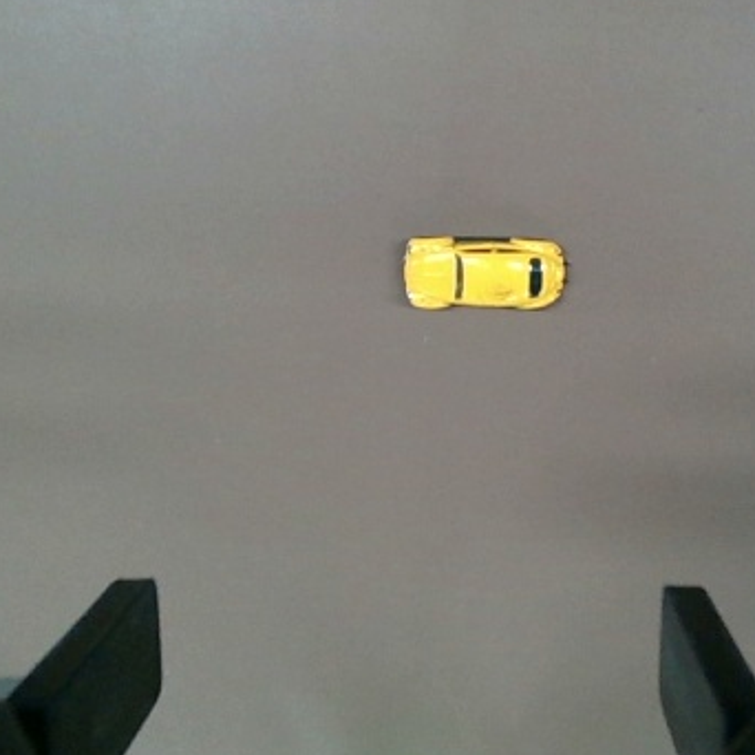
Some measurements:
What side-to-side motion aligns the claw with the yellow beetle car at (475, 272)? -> right: 0.6 inches
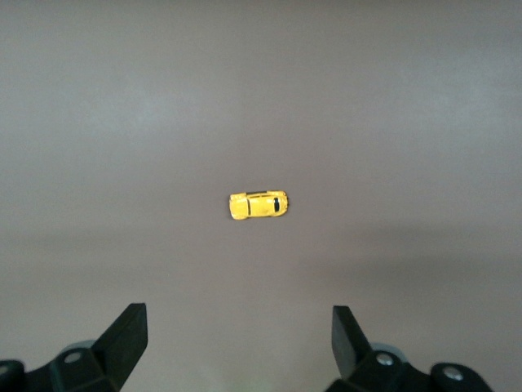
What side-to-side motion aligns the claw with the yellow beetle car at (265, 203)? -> right: 0.7 inches
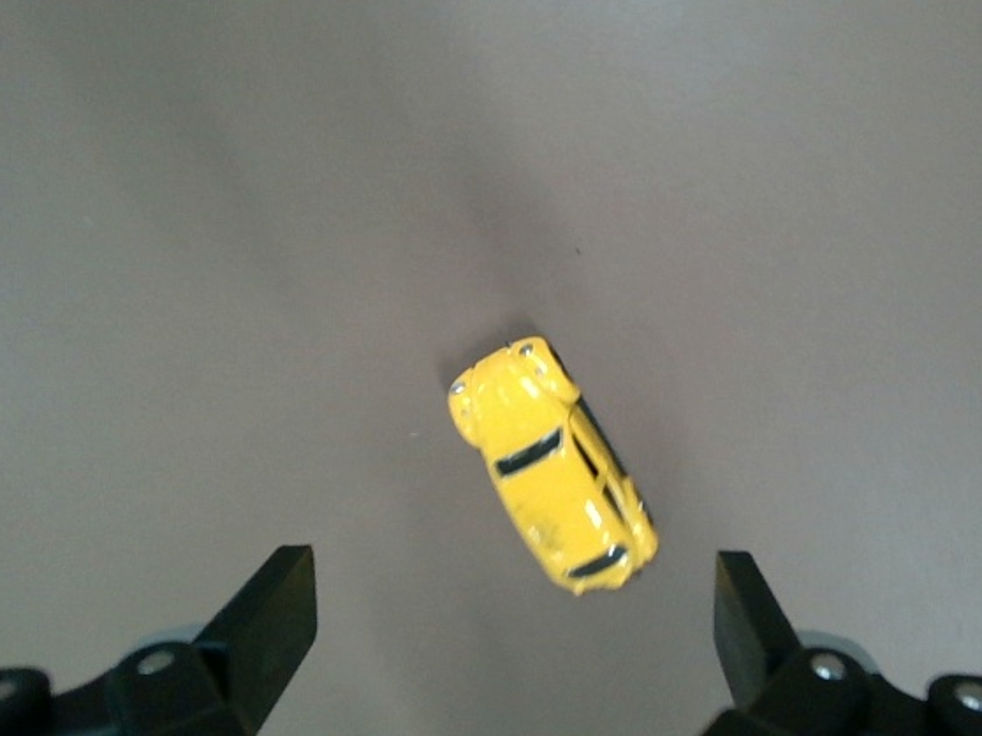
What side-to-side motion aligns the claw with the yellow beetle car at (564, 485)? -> right: 0.4 inches
